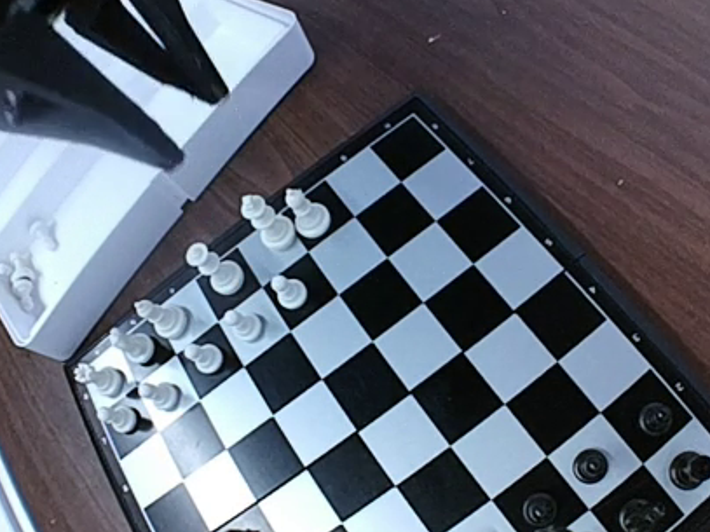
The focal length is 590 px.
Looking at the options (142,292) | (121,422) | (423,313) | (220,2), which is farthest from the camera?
(220,2)

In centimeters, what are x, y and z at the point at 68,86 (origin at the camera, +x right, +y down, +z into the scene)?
(-8.6, -5.3, 15.8)

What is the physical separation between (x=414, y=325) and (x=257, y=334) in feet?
0.272

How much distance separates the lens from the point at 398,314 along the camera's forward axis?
0.292 meters

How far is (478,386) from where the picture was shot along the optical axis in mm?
268

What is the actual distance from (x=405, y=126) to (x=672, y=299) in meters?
0.175

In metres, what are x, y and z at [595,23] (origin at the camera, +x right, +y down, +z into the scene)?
(0.157, -0.159, 0.343)

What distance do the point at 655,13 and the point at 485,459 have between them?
302mm

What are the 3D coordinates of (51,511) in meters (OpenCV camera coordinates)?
(-0.195, 0.157, 0.324)

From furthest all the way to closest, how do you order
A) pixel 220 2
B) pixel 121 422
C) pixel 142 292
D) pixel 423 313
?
pixel 220 2, pixel 142 292, pixel 121 422, pixel 423 313

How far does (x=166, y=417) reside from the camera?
30.7 centimetres

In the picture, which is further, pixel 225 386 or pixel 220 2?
pixel 220 2

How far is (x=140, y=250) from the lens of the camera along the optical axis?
0.356m

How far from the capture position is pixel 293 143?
371mm

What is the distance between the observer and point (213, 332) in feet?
1.044

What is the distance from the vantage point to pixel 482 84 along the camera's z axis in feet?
1.144

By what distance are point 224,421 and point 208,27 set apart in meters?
0.303

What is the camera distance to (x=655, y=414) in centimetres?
23.8

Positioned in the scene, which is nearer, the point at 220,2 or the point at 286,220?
the point at 286,220

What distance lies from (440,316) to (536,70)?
0.171 metres

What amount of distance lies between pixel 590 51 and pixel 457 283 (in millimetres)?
179

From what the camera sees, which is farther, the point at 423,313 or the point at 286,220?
the point at 286,220

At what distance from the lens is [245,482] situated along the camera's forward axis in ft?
0.925
